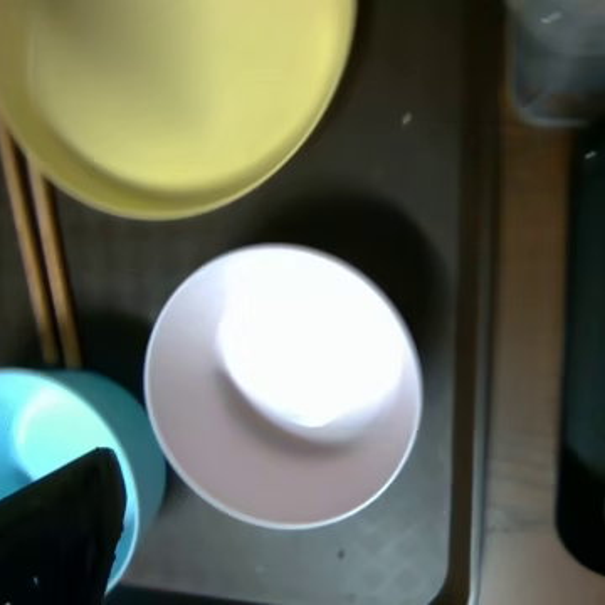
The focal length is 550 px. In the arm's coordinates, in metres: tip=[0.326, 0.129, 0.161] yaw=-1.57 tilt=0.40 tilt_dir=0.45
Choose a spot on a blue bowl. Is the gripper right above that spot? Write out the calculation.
Blue bowl: pixel (21, 419)
Going straight down, the gripper lands at: (415, 367)
Gap right in the image ≈ -0.218 m
Gap up in the image ≈ -0.046 m
Image right, in the arm's axes = (cos(yaw), sin(yaw)) = (cos(-1.57), sin(-1.57)) = (0.001, -1.000)
Image up, in the arm's axes = (-sin(yaw), cos(yaw)) = (1.000, 0.001)
Move = gap right × image right + gap up × image up = -0.218 × (0.001, -1.000) + (-0.046) × (1.000, 0.001) = (-0.046, 0.218) m
New position = tip + move = (0.326, 0.129) + (-0.046, 0.218) = (0.280, 0.347) m
Length of the move = √((-0.046)² + 0.218²) = 0.223 m
Lined up (within 0.02 m)? 0.223 ≥ 0.02, so no
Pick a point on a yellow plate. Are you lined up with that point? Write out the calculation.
Yellow plate: pixel (163, 94)
Going straight down, the gripper lands at: (415, 367)
Gap right in the image ≈ -0.129 m
Gap up in the image ≈ 0.123 m
Image right, in the arm's axes = (cos(yaw), sin(yaw)) = (cos(-1.57), sin(-1.57)) = (0.001, -1.000)
Image up, in the arm's axes = (-sin(yaw), cos(yaw)) = (1.000, 0.001)
Move = gap right × image right + gap up × image up = -0.129 × (0.001, -1.000) + 0.123 × (1.000, 0.001) = (0.123, 0.129) m
New position = tip + move = (0.326, 0.129) + (0.123, 0.129) = (0.449, 0.258) m
Length of the move = √(0.123² + 0.129²) = 0.178 m
Lined up (within 0.02 m)? 0.178 ≥ 0.02, so no
